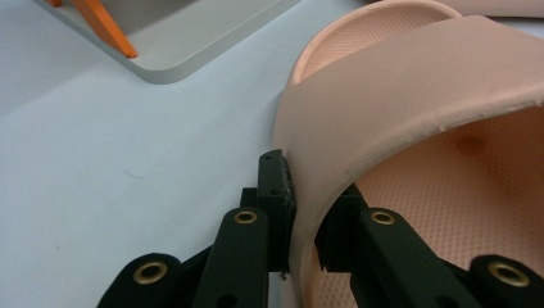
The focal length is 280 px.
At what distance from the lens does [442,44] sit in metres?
0.076

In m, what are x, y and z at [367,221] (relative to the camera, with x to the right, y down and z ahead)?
(0.024, 0.017, 0.069)

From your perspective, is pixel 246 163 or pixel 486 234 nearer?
pixel 486 234

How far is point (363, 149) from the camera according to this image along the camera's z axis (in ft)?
0.215

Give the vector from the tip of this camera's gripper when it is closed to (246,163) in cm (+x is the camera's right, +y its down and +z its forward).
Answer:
(-2.3, -0.2, 3.9)

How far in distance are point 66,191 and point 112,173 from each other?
24mm

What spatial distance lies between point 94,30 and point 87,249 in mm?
151

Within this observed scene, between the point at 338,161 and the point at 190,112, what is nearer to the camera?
the point at 338,161

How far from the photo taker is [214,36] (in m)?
0.207

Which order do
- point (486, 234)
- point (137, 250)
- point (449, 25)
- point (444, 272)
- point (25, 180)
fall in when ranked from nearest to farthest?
point (444, 272)
point (449, 25)
point (486, 234)
point (137, 250)
point (25, 180)

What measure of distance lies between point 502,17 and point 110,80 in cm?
30.2

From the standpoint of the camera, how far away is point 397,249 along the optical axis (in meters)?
0.058

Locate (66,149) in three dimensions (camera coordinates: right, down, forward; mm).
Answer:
(-120, -3, 160)

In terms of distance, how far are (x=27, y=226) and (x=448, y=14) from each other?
23.1 cm

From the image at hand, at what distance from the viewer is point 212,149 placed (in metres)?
0.158

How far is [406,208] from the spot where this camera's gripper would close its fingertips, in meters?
0.052

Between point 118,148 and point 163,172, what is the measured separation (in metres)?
0.034

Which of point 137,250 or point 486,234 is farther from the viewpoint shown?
point 137,250

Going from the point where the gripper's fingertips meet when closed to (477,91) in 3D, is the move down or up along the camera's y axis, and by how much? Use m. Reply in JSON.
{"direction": "up", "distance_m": 0.021}

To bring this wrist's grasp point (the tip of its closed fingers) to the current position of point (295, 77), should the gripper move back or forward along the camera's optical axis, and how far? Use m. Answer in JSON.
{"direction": "forward", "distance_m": 0.019}

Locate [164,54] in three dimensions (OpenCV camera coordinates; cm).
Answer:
(-7.5, -7.0, 19.4)

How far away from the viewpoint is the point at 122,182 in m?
0.147

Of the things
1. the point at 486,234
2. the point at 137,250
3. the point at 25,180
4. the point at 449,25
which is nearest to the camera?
the point at 449,25

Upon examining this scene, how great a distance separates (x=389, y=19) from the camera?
0.148 metres

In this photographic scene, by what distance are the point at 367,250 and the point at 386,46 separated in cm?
6.2

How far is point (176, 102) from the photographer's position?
7.07 inches

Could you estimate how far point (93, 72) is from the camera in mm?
198
